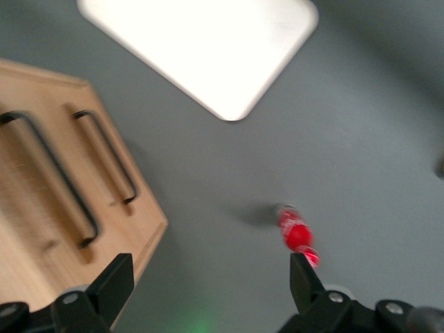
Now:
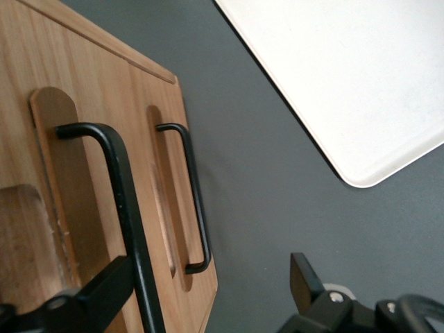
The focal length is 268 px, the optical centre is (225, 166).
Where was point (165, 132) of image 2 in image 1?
[83, 118]
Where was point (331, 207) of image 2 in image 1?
[226, 141]
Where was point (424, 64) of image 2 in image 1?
[251, 24]
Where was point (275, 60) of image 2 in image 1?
[152, 48]
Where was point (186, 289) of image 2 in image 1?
[130, 214]
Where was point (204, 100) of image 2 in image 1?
[113, 92]
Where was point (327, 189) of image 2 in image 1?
[218, 129]
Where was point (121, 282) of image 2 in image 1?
on the gripper
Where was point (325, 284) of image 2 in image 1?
[240, 196]
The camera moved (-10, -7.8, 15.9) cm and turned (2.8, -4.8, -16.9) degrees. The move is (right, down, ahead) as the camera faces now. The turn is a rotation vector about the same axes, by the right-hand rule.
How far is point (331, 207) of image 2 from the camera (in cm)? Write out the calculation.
Match in image 1: (226, 141)
Lens distortion: small
Corrected for the turn = (226, 141) rotated by (-2.8, 4.8, 16.9) degrees = (253, 159)
Shift in x = 253 - 331 = -78 px
Pixels from centre = 253 - 225 = 28 px
Depth = (focal length * move right - pixels from centre * move ahead) / shift = (268 * (-10) - 28 * 15.9) / (-78) = (-2680 - 445.2) / (-78) = -3125.2 / (-78) = 40.1 cm
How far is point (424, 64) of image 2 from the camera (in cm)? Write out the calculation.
Match in image 1: (251, 24)
Lens distortion: small
Corrected for the turn = (251, 24) rotated by (-2.8, 4.8, 16.9) degrees = (311, 55)
Shift in x = 311 - 424 = -113 px
Pixels from centre = 311 - 225 = 86 px
Depth = (focal length * move right - pixels from centre * move ahead) / shift = (268 * (-10) - 86 * 15.9) / (-113) = (-2680 - 1367.4) / (-113) = -4047.4 / (-113) = 35.8 cm
